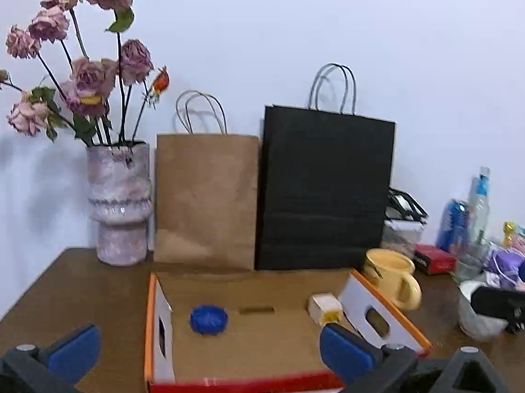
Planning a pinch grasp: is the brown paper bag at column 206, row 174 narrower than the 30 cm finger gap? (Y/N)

Y.

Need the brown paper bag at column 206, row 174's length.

About 35.2 cm.

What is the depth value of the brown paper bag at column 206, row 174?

About 66.8 cm.

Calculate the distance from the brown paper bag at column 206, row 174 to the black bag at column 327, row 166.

About 23.3 cm.

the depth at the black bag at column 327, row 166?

About 60.7 cm.

